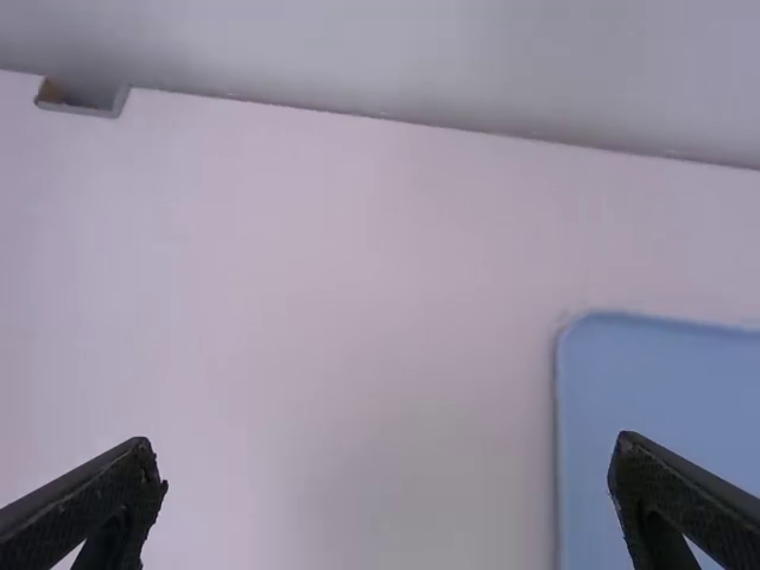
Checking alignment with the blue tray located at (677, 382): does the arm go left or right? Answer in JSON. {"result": "right"}
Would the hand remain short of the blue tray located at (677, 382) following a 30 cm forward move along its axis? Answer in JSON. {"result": false}
